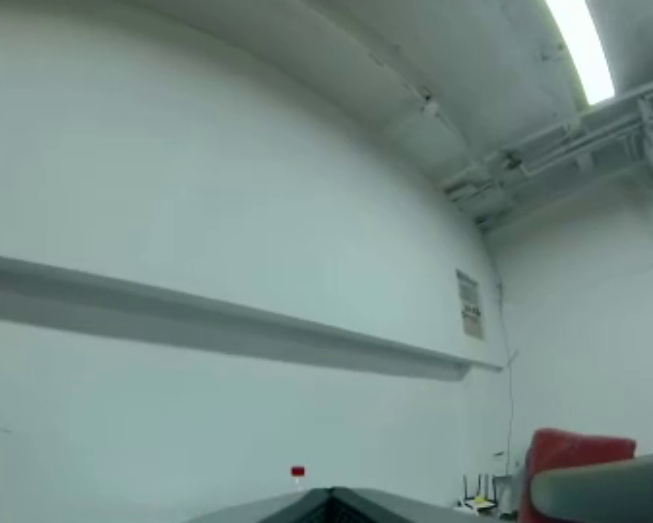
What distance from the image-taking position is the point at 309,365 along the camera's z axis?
1.294 meters

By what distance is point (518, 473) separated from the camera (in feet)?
6.026

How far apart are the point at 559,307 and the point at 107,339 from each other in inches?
124.79

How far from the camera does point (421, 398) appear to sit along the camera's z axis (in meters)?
1.711

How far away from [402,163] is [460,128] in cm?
55.1

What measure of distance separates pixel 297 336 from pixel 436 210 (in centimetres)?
175.3

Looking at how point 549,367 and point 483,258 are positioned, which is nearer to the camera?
point 549,367

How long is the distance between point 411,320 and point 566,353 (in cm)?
165.6

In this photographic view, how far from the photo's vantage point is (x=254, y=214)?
1.251 m

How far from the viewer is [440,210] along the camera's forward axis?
8.328 ft

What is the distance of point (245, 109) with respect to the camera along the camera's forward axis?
148.8cm

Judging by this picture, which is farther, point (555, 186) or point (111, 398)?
point (555, 186)

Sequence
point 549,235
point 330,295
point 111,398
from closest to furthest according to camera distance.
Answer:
1. point 111,398
2. point 330,295
3. point 549,235

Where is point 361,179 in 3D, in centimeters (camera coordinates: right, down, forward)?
(21.5, -51.8, 188.4)

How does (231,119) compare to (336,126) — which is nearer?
(231,119)

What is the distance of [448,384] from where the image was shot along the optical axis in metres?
1.957

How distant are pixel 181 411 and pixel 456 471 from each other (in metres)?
1.964

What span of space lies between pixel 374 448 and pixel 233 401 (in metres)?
0.837

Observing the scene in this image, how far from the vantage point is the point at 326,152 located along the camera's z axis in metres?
1.763

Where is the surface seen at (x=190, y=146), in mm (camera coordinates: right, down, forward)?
(-552, -505, 1191)

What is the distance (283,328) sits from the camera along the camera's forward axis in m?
1.297

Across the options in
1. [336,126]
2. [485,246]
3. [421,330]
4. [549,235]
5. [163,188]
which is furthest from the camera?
[485,246]

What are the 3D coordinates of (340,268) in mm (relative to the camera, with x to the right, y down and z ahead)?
(66, 31, 1445)
